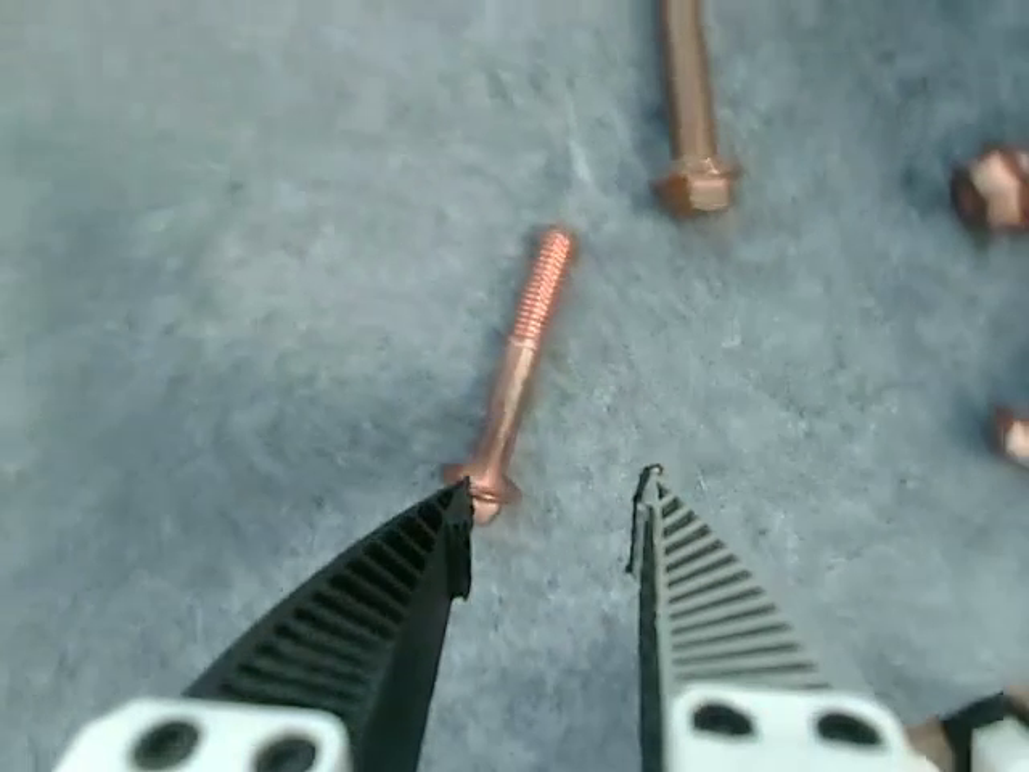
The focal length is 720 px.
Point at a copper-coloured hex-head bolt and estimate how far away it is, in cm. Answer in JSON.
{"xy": [991, 185], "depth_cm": 14.4}
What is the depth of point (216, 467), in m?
0.209
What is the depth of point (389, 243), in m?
0.187
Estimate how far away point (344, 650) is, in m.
0.089
